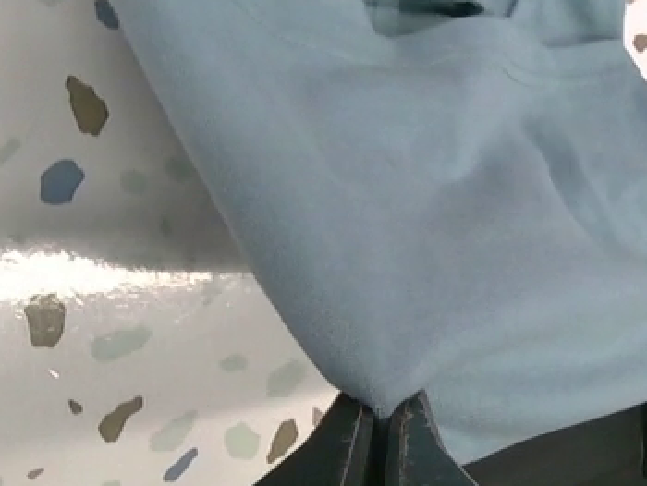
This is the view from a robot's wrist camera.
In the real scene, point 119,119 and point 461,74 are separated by 13.4 centimetres, point to point.
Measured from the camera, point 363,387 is 13.4 centimetres away.
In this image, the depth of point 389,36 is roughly 29.3 centimetres.
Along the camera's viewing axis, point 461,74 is 29.5 centimetres out.
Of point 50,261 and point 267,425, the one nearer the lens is point 50,261.
